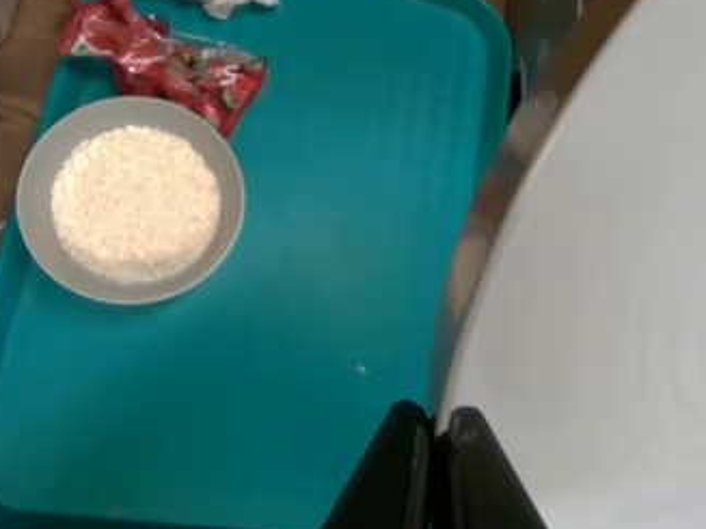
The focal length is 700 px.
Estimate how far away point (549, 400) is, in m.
0.112
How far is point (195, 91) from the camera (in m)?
0.428
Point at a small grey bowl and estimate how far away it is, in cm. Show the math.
Pixel: (139, 111)
Endpoints: (129, 98), (129, 303)
Span in the image = 303 - 98 = 205 px
Actual span: about 12.1 cm
Distance = focal length * actual span / span in the image = 700 * 12.1 / 205 = 41.3 cm
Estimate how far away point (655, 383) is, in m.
0.127
